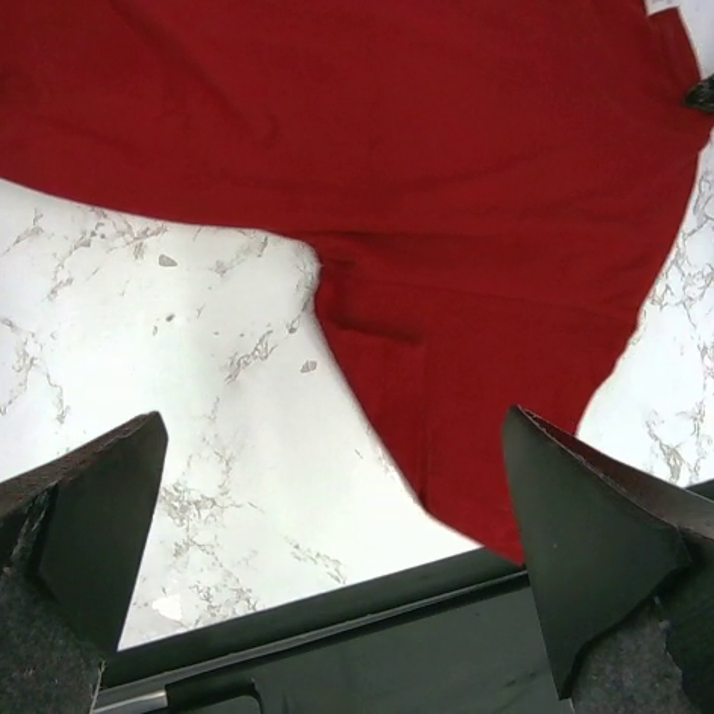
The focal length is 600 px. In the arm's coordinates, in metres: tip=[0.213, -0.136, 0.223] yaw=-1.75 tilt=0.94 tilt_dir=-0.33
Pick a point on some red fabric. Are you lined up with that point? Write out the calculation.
Red fabric: pixel (477, 150)
Spot straight below the gripper: (263, 401)
Error right in the image ≈ 0.135 m
Error up in the image ≈ 0.159 m
Image right, in the arm's axes = (cos(yaw), sin(yaw)) = (cos(-1.75), sin(-1.75)) = (-0.178, -0.984)
Image up, in the arm's axes = (-sin(yaw), cos(yaw)) = (0.984, -0.178)
Move = error right * image right + error up * image up = 0.135 * (-0.178, -0.984) + 0.159 * (0.984, -0.178) = (0.132, -0.161) m
Target = tip + move = (0.213, -0.136) + (0.132, -0.161) = (0.345, -0.297) m
Length of the move = sqrt(0.132^2 + (-0.161)^2) = 0.208 m
Lined up (within 0.02 m)? 0.208 >= 0.02, so no
